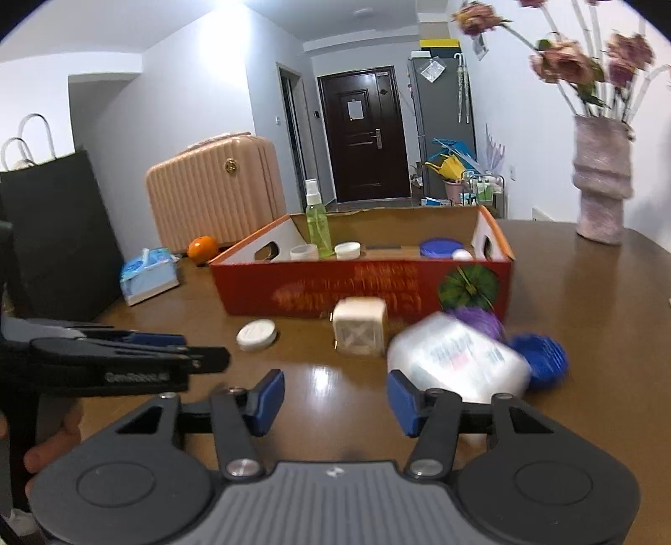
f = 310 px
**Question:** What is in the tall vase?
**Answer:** Flowers

**Question:** Is the spot at pixel [443, 418] further back in the scene than the printed label seen at [457, 363]? Reply YES or NO.
**Answer:** NO.

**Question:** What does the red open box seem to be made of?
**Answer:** Cardboard

**Question:** what is distance between the spot at pixel [378, 301] and the printed label seen at [457, 363]
(Unit: mm)
**Answer:** Approx. 106 millimetres.

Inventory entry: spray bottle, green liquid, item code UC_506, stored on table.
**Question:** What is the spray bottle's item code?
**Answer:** UC_506

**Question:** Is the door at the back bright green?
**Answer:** No, it's dark brown

